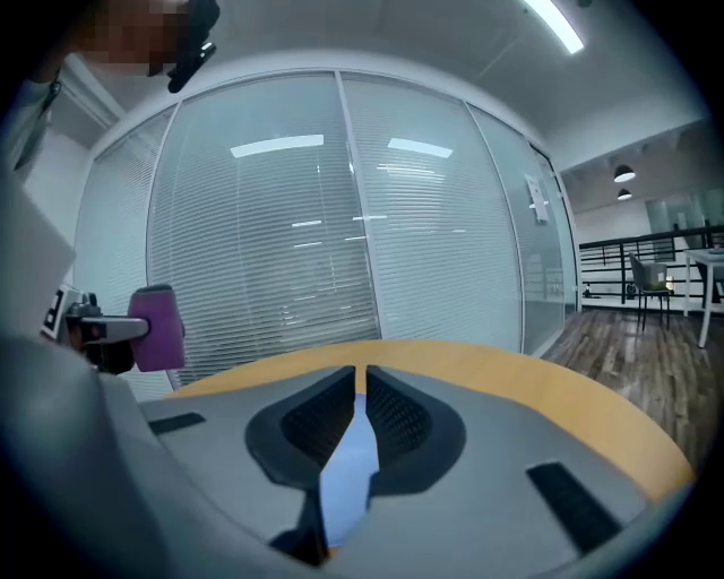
Input: From where this photo was taken, how far away is the spot at column 225, row 231? No need to be exact.
Output: Approx. 61 cm.
Input: From where this photo was taken, how far away is the spot at column 273, row 236? No need to be exact.
Output: Approx. 66 cm.
Input: From where this photo was taken, how far away is the spot at column 233, row 304? No need to be exact.
Output: Approx. 62 cm.
Input: From where this photo was taken, how far away is the spot at column 444, row 225? No need to be exact.
Output: Approx. 82 cm.
Input: From where this photo was taken, how far away is the spot at column 250, row 193? No need to be exact.
Output: Approx. 63 cm.
Input: From where this photo was taken, how far away is the spot at column 420, row 208? No need to be exact.
Output: Approx. 79 cm.
Input: Camera-to-spot at column 417, row 370 range? No need to be exact.
Output: Approx. 37 cm.
